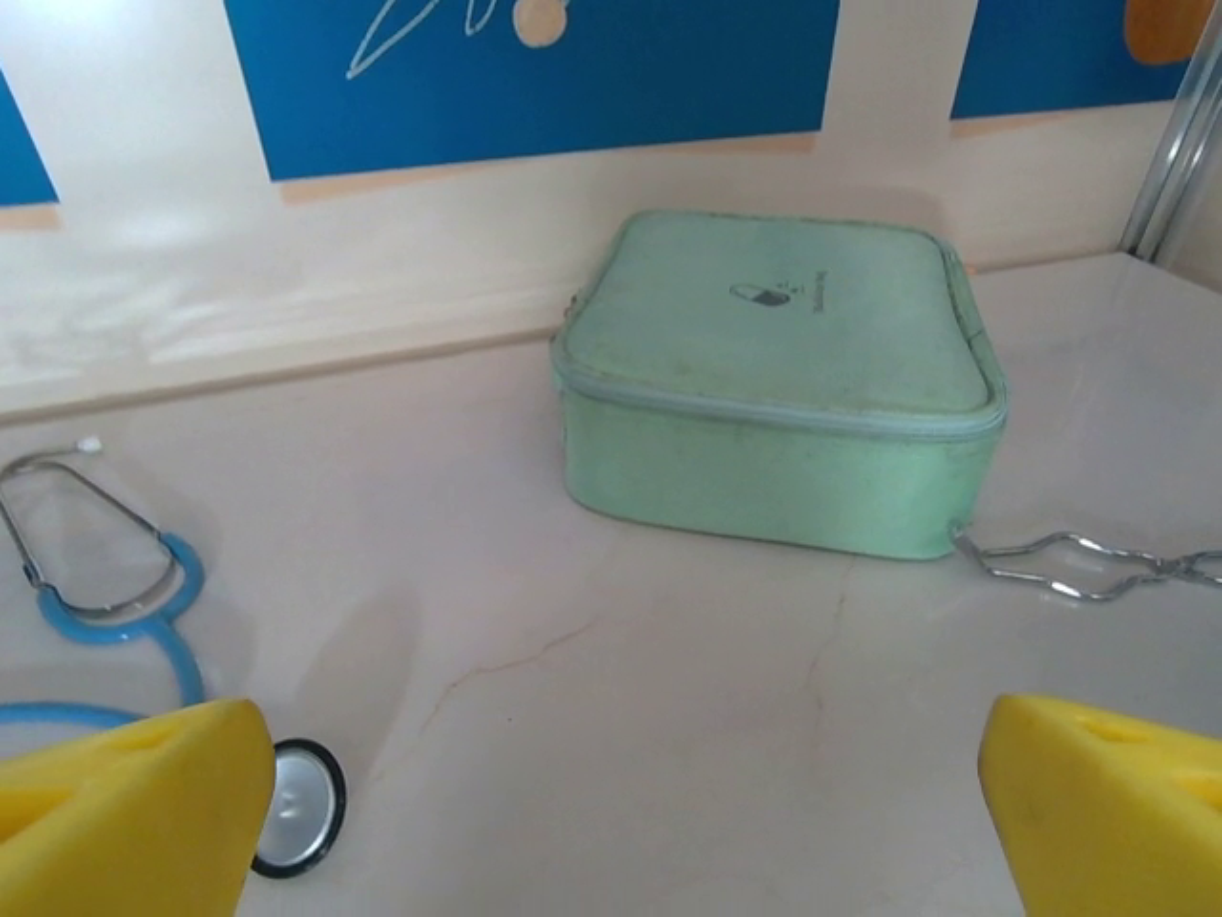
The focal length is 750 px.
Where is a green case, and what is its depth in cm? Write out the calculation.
Pixel: (774, 381)
Opposite edges: (552, 345), (1004, 407)
Apparent size = sqrt((1004 - 552)**2 + (407 - 345)**2) = 456 px
True size ~ 21.7 cm
Distance = focal length * true size / apparent size = 750 * 21.7 / 456 = 35.7 cm
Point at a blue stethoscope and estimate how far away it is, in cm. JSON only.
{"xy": [302, 822], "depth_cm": 26.4}
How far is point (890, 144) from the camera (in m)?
0.624
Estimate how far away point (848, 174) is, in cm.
62.7
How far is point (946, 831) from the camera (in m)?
0.273
